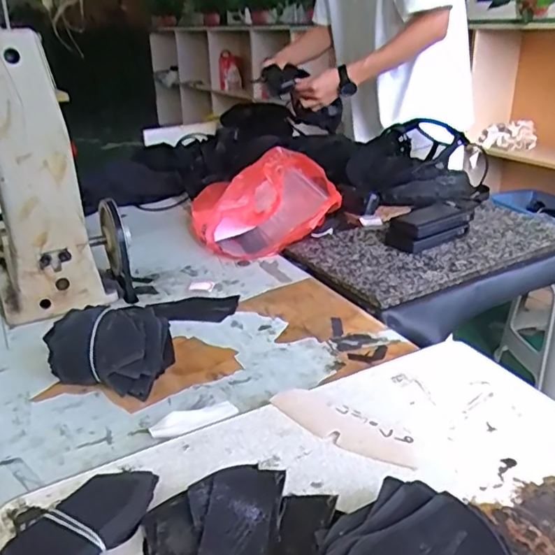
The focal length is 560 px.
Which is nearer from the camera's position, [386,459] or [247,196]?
[386,459]

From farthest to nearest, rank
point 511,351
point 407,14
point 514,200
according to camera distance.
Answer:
point 514,200
point 511,351
point 407,14

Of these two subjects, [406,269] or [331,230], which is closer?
[406,269]

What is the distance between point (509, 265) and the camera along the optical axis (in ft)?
3.114

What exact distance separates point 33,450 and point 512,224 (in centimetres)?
91.7

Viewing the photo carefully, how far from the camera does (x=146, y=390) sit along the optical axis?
64.6cm

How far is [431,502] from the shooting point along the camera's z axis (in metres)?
0.433

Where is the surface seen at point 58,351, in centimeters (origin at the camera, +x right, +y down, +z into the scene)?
(-26.5, 8.9, 67.4)

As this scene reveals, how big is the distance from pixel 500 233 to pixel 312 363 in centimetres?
53.6

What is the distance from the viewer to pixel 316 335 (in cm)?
78.0

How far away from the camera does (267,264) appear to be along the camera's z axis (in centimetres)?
101.0

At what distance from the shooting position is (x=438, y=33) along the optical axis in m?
1.376

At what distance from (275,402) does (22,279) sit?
0.454 metres

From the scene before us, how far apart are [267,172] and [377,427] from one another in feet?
2.200

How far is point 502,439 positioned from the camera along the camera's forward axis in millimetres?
551

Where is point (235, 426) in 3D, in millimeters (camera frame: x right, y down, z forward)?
(-44, 155, 582)

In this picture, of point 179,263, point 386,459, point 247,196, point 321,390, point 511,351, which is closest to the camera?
point 386,459

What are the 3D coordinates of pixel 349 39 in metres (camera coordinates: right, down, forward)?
(0.208, -0.692, 1.621)

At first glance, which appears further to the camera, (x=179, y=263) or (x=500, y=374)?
(x=179, y=263)

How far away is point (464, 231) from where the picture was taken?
3.403ft

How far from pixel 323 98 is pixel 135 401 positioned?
1020 mm

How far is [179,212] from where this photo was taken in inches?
51.23

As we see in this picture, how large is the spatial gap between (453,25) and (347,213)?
2.016 ft
